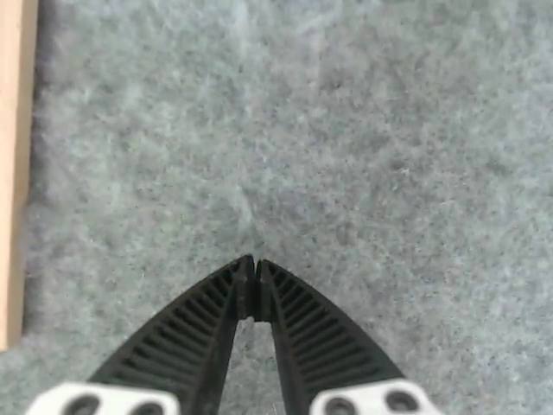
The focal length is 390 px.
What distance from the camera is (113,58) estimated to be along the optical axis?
117 millimetres

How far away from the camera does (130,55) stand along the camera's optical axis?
118 mm

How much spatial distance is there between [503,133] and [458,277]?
5.2cm

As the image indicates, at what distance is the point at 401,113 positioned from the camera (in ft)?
0.427

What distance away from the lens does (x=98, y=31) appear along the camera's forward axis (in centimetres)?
11.6

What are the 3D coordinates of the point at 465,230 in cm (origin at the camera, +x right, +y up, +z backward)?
(6.7, -1.0, -13.7)

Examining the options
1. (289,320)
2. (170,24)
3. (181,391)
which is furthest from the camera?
(170,24)

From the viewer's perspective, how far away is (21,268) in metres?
0.117

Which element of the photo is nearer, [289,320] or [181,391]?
[181,391]

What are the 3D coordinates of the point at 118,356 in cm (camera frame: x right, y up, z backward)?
(-3.3, -3.3, -8.4)

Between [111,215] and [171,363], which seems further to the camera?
[111,215]

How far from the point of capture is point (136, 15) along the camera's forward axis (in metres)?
0.117

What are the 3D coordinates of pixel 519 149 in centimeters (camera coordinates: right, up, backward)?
(8.6, 1.9, -13.7)

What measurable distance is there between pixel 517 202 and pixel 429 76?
5.5 cm

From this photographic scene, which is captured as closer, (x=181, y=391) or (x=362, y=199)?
(x=181, y=391)

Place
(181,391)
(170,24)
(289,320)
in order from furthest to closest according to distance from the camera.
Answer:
(170,24) > (289,320) > (181,391)

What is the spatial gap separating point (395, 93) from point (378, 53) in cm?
1.4

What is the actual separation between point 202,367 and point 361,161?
8.0 cm

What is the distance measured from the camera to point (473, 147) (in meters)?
0.135

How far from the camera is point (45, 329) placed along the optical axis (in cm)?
12.2

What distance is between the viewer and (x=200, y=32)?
120 mm

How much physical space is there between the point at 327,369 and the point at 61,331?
87 mm
